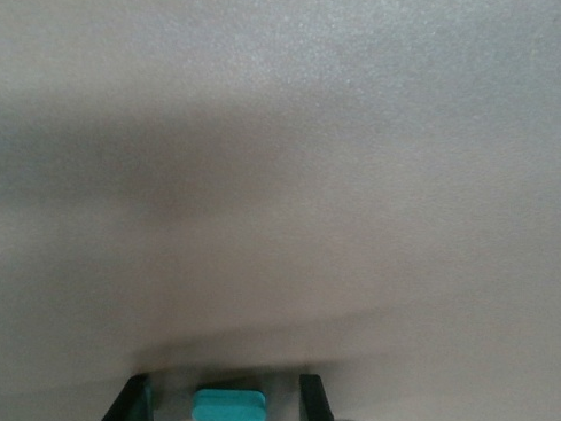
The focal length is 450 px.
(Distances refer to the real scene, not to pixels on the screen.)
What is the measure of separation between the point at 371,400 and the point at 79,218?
4.74 inches

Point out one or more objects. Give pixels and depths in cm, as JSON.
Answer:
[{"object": "teal letter", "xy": [225, 408], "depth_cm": 14.4}]

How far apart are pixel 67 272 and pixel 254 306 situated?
0.199 ft

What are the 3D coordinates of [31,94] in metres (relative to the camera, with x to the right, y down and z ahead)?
(-0.069, -0.032, 0.120)

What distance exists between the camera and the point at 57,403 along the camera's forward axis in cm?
14.6

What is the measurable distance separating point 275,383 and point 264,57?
4.26 inches

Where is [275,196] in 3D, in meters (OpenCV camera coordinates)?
(-0.002, -0.004, 0.137)

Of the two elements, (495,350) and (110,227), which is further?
(495,350)

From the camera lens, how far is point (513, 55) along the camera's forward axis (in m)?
0.14

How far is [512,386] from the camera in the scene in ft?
0.56

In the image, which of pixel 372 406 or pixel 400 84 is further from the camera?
pixel 372 406

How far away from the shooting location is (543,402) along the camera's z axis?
173mm

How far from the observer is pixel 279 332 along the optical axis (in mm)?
150

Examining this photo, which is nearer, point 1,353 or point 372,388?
point 1,353

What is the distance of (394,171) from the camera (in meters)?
0.14

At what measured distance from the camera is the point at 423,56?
0.435ft

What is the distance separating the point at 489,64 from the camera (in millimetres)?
136

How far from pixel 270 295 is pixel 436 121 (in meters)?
0.07
